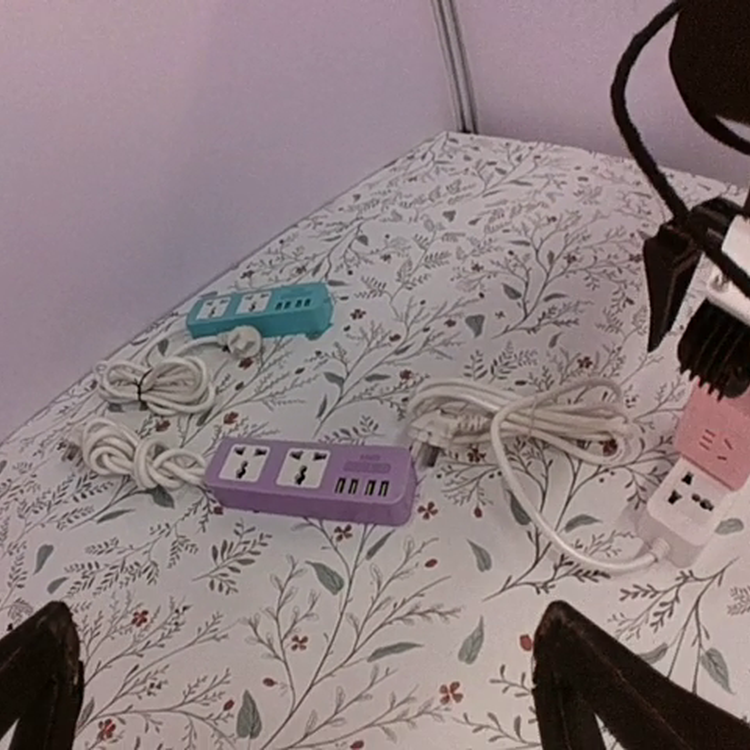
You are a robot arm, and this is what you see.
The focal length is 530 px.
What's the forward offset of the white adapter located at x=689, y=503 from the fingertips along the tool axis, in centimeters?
Something like 14.5 centimeters.
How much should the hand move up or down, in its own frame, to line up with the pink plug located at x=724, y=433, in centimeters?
The TCP, moving up or down in the gripper's frame to center on the pink plug located at x=724, y=433, needs to go 5.4 centimeters down.
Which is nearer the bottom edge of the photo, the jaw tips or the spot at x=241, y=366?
The jaw tips are closer to the bottom edge than the spot at x=241, y=366.
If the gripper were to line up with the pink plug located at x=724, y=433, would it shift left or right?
Right, I think.
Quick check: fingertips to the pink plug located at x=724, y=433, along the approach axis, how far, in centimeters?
Roughly 14.9 centimeters.
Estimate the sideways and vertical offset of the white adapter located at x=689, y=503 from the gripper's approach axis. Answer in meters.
The gripper should go 0.240 meters to the right and 0.103 meters down.
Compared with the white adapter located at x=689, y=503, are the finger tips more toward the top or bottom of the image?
The finger tips are nearer the bottom of the image than the white adapter located at x=689, y=503.
